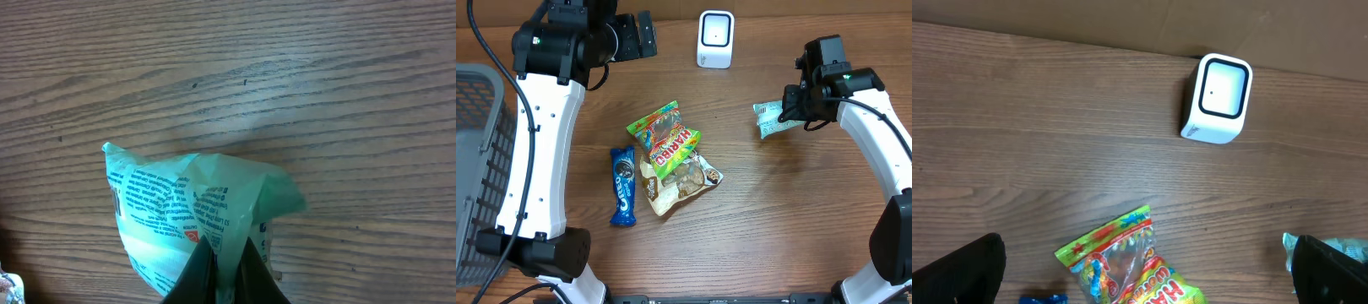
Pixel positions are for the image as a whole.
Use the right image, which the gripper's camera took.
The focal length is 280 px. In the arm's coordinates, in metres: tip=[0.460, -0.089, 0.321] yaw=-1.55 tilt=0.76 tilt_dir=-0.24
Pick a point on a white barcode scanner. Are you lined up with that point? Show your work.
White barcode scanner: pixel (1215, 100)
Spot straight below the gripper: (1093, 234)
Gap right in the picture ~ 0.170 m
Gap up in the picture ~ 0.197 m
Picture right, in the arm's axes = (cos(yaw), sin(yaw)) = (cos(-1.55), sin(-1.55)) = (0.021, -1.000)
Picture up, in the arm's axes = (-sin(yaw), cos(yaw)) = (1.000, 0.021)
Move = gap right * picture right + gap up * picture up = 0.170 * (0.021, -1.000) + 0.197 * (1.000, 0.021) = (0.201, -0.166) m
New position = tip + move = (0.460, -0.089) + (0.201, -0.166) = (0.661, -0.255) m
Length of the move = sqrt(0.201**2 + (-0.166)**2) = 0.261 m
Lined up (within 0.02 m)? 0.261 >= 0.02, so no
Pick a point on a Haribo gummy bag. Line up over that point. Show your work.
Haribo gummy bag: pixel (1119, 269)
Spot straight below the gripper: (1093, 234)
Gap right in the picture ~ 0.036 m
Gap up in the picture ~ -0.046 m
Picture right, in the arm's axes = (cos(yaw), sin(yaw)) = (cos(-1.55), sin(-1.55)) = (0.021, -1.000)
Picture up, in the arm's axes = (-sin(yaw), cos(yaw)) = (1.000, 0.021)
Move = gap right * picture right + gap up * picture up = 0.036 * (0.021, -1.000) + (-0.046) * (1.000, 0.021) = (-0.045, -0.037) m
New position = tip + move = (0.460, -0.089) + (-0.045, -0.037) = (0.415, -0.126) m
Length of the move = sqrt((-0.045)**2 + (-0.037)**2) = 0.058 m
Lined up to begin with (within 0.02 m)? 0.058 >= 0.02, so no
